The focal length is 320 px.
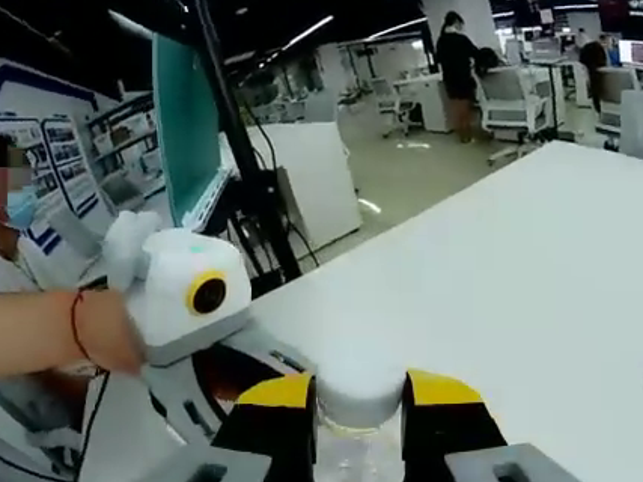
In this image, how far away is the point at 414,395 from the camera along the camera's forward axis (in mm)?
89

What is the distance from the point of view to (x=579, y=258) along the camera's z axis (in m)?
0.31

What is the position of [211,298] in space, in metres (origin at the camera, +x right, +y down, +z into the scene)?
(-0.058, 0.030, 0.159)

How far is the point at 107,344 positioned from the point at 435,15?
5666 millimetres

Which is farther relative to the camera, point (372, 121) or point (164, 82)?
point (372, 121)

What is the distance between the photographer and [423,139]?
12.580ft

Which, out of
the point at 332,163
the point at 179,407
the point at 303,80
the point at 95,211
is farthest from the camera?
the point at 303,80

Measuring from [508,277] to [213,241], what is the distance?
337 mm

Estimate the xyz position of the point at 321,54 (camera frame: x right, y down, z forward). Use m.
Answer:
(-0.063, -3.126, 4.707)

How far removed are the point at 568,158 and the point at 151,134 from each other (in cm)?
480.0

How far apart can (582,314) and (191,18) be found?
25.79 inches

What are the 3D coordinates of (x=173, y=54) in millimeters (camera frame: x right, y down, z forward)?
(-196, -233, 324)

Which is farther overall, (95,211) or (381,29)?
(381,29)

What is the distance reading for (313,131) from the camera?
72.74 inches

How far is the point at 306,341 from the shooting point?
36.4cm

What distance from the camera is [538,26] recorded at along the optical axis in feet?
6.61

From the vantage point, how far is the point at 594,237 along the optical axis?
33.0 cm

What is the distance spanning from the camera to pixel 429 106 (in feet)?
12.42

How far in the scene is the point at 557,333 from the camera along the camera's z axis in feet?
0.80

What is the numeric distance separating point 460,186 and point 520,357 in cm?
238.8

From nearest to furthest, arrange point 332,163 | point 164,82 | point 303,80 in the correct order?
point 164,82
point 332,163
point 303,80

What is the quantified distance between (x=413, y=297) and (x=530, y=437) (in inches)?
8.76
